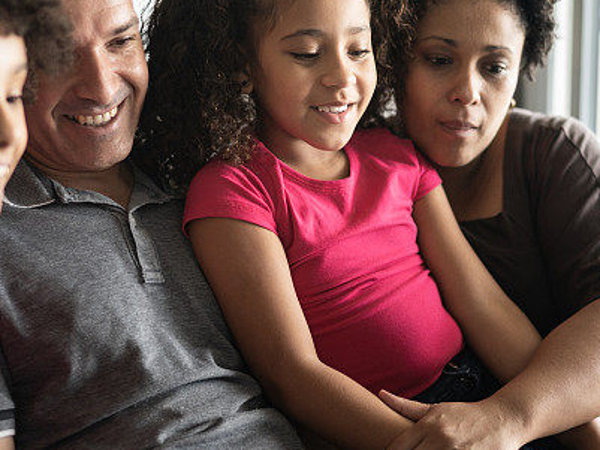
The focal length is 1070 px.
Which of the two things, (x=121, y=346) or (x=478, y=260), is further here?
(x=478, y=260)

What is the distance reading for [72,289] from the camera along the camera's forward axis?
1.18 m

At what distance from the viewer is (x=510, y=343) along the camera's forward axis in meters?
1.42

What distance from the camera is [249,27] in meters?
1.41

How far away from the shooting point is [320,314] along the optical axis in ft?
4.39

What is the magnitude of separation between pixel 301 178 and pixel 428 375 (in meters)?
0.30

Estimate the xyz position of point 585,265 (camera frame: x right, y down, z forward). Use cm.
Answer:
(40, 6, 148)

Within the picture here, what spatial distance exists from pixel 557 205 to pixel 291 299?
0.48 meters

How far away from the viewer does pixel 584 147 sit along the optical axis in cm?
159

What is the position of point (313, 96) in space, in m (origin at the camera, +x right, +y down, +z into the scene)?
(0.02, -0.16, 1.36)

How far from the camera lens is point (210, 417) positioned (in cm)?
119

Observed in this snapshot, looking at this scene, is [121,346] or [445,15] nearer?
[121,346]

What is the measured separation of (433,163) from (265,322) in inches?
17.5

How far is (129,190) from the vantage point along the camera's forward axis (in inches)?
53.7

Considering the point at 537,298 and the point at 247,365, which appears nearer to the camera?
the point at 247,365

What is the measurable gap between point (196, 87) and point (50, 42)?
14.8 inches

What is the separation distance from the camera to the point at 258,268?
1254mm

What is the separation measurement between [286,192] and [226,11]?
10.3 inches

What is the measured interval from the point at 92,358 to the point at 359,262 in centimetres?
37

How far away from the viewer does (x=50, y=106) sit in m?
1.25

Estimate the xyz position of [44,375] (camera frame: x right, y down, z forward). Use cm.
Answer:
(-27, 16, 116)
